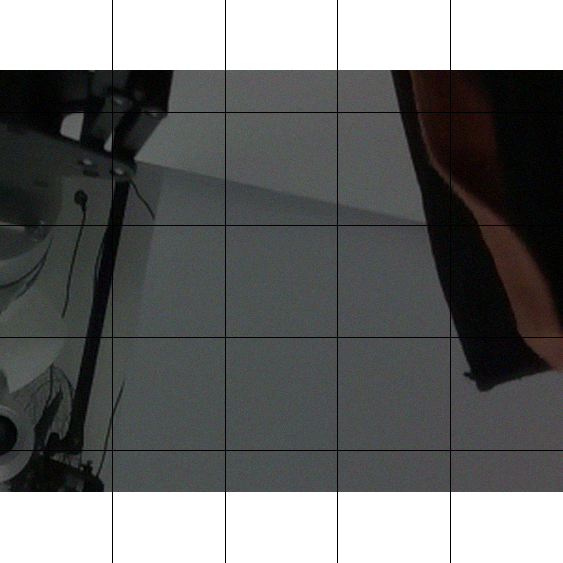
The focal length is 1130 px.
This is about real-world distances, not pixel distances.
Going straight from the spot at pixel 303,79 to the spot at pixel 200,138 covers 0.147 m.
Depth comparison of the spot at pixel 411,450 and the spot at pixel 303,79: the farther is the spot at pixel 411,450.
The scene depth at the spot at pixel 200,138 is 0.784 m.
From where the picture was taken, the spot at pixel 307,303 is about 0.874 m away.
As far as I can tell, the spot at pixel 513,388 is 0.880 m from the camera.
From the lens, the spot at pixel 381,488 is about 0.853 m away.
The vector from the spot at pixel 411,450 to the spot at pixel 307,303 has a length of 0.138 m.
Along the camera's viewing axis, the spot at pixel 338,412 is 0.861 m out.
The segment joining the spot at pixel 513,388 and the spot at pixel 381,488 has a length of 0.130 m.
